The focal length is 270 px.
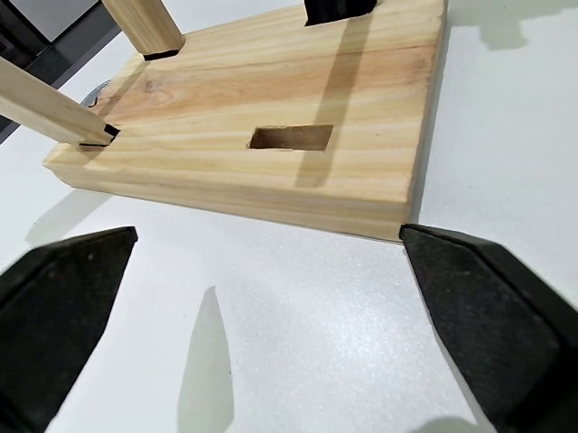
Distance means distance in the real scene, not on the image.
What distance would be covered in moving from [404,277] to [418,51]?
0.10m

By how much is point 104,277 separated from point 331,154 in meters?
0.09

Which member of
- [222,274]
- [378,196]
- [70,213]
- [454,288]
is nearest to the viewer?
[454,288]

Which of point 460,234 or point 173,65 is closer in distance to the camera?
point 460,234

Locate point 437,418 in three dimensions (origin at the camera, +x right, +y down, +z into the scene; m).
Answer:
(0.047, 0.059, 0.084)

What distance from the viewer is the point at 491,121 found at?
0.13 meters

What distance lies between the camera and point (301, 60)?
0.507 ft

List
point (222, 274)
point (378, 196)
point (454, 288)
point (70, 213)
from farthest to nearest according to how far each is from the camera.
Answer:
point (70, 213) > point (222, 274) > point (378, 196) > point (454, 288)

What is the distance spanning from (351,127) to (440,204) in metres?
0.05

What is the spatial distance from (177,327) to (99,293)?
61 mm

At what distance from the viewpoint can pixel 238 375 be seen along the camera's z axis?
0.365 feet

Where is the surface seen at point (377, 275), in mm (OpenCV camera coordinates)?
(38, 20, 111)

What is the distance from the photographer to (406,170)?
0.10 metres

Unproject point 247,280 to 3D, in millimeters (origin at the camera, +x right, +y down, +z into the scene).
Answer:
(-19, 26, 133)

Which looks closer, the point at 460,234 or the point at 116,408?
the point at 460,234

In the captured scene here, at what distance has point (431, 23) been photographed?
13.1 cm

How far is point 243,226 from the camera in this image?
0.493 feet

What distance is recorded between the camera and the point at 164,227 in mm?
173

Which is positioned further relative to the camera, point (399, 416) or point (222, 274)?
point (222, 274)

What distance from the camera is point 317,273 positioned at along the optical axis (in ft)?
0.40

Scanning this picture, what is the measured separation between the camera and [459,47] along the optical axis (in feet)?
0.52

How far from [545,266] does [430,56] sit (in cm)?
9.6

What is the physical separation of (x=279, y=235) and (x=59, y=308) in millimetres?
91
